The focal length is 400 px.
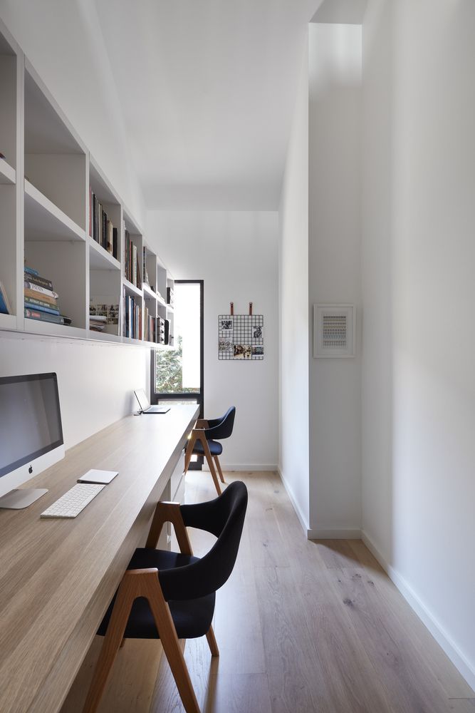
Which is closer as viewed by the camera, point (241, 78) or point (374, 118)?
point (374, 118)

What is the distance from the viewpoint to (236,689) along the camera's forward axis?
1.46 meters

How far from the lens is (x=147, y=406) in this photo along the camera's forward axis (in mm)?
3793

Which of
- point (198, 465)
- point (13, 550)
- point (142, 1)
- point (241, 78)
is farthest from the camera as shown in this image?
point (198, 465)

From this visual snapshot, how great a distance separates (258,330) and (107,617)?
3.66m

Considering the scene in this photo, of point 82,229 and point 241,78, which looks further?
point 241,78

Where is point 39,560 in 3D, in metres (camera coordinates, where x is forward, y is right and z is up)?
(0.98, -0.48, -0.49)

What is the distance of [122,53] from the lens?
275 centimetres

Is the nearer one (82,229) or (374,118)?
(82,229)

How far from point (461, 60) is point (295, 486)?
9.30ft

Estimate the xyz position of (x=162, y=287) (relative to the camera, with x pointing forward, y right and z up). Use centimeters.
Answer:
(404, -75, 69)

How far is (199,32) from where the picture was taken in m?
2.57

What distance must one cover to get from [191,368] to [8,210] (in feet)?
12.0

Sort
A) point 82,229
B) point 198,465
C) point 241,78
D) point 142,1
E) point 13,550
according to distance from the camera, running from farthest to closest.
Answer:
point 198,465 > point 241,78 > point 142,1 > point 82,229 > point 13,550

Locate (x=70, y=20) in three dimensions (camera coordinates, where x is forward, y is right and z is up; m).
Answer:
(2.16, -0.89, 1.79)

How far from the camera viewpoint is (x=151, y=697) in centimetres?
141

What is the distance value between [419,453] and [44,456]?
162 centimetres

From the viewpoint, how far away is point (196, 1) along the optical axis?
2365mm

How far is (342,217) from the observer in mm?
2695

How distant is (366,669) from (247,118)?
12.1 feet

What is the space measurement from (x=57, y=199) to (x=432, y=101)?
66.1 inches

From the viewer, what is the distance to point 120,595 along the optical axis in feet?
3.64

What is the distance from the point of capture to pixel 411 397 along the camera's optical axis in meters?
2.01
